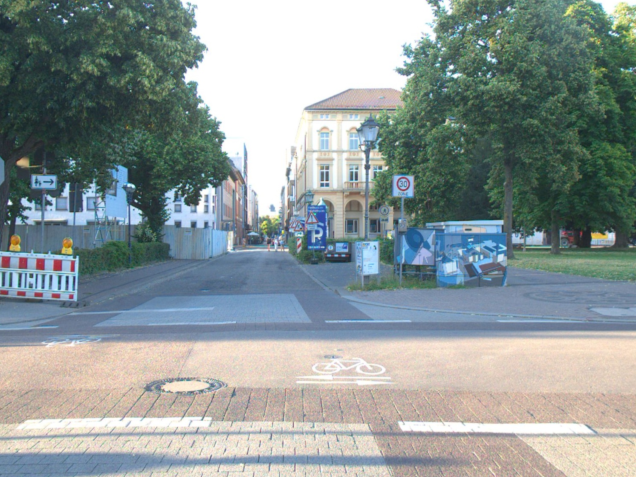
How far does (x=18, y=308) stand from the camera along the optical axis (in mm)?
14000

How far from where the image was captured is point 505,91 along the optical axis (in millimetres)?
27670

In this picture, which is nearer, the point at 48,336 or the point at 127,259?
the point at 48,336

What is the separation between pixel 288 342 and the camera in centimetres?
875

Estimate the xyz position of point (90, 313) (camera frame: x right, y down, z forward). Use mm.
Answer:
(-4537, 1415, 13578)

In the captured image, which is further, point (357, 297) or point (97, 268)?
point (97, 268)

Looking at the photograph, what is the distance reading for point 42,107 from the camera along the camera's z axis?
676 inches

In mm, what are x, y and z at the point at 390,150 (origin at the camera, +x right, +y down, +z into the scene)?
(5597, -6452, 53164)

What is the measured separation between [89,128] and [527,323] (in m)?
13.0

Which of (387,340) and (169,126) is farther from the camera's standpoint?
(169,126)

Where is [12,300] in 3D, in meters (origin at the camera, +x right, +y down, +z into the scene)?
(-6.97, 1.35, 15.47)

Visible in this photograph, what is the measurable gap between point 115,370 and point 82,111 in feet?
38.7

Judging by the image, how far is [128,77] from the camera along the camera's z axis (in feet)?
52.4

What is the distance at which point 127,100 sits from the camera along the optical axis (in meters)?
18.5

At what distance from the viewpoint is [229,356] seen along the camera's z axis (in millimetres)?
7951

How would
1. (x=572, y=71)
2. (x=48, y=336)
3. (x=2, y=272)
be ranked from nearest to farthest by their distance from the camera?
(x=48, y=336) < (x=2, y=272) < (x=572, y=71)

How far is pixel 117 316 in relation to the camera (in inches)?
495

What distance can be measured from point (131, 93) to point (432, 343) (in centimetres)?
1248

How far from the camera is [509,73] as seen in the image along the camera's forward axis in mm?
28744

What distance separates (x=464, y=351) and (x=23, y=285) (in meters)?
11.1

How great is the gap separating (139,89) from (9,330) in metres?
7.57

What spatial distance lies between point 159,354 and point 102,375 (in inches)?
47.6

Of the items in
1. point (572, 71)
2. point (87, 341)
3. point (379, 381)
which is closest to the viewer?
point (379, 381)
